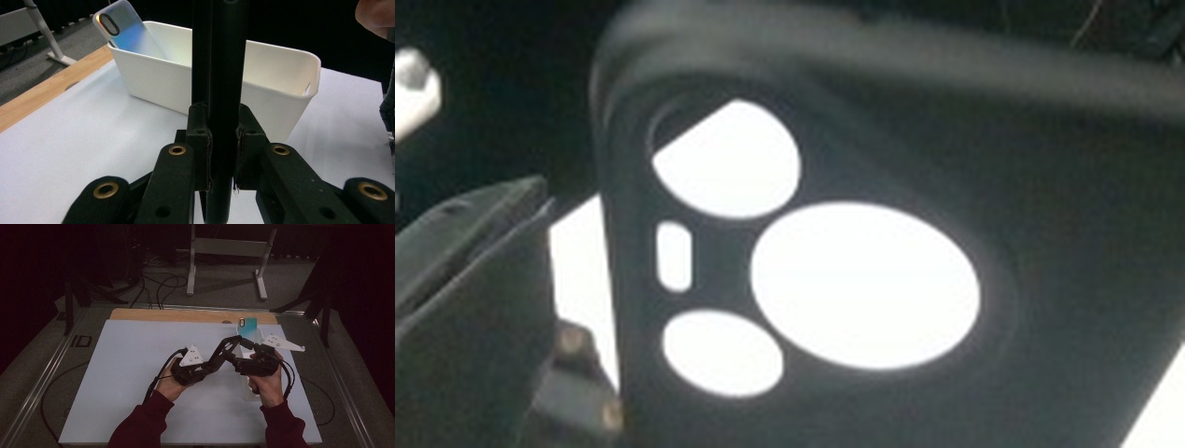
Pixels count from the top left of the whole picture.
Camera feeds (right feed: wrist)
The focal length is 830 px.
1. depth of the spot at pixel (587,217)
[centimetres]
61 centimetres
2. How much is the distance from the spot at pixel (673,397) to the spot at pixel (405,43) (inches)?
44 inches
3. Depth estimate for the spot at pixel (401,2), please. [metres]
1.07 metres
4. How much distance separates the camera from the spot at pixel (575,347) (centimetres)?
19 centimetres
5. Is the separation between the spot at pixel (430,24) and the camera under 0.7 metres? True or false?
false
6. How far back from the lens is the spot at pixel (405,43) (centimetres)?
109 centimetres
